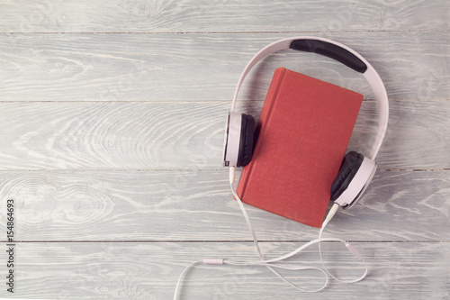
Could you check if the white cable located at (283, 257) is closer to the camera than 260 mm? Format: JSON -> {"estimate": false}
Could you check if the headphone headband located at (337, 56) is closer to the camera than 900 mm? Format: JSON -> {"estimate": true}
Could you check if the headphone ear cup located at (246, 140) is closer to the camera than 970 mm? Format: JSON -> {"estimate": true}
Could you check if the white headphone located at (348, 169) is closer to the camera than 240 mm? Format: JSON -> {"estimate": false}
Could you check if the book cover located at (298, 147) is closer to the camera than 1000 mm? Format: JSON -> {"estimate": true}
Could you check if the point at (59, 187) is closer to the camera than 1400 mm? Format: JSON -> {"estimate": true}
